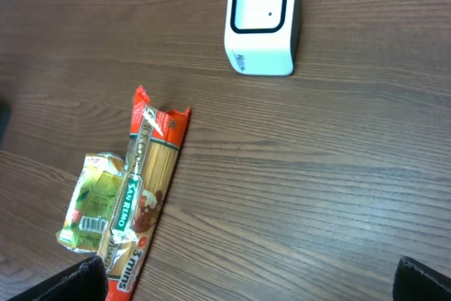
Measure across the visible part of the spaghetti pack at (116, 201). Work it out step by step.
Real size ≈ 11.6 cm
Edges: (76, 187), (158, 216)
Size in pixels = sqrt((158 - 76)^2 + (216 - 187)^2) = 87 px
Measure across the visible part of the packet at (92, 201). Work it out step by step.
Real size ≈ 13.4 cm
Edges: (74, 251), (110, 154)
Size in pixels = sqrt((110 - 74)^2 + (251 - 154)^2) = 103 px
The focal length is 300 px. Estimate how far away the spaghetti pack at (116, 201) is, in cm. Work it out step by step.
Distance = focal length * real size / size in pixels = 300 * 11.6 / 87 = 40.0 cm
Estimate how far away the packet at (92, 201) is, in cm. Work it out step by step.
Distance = focal length * real size / size in pixels = 300 * 13.4 / 103 = 39.0 cm
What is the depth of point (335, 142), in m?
0.366
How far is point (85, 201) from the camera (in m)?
0.395
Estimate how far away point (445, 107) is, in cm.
33.8
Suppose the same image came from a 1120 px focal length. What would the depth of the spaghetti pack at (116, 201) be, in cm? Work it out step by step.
Distance = focal length * real size / size in pixels = 1120 * 11.6 / 87 = 149.3 cm
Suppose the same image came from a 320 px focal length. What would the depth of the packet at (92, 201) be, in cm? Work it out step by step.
Distance = focal length * real size / size in pixels = 320 * 13.4 / 103 = 41.6 cm
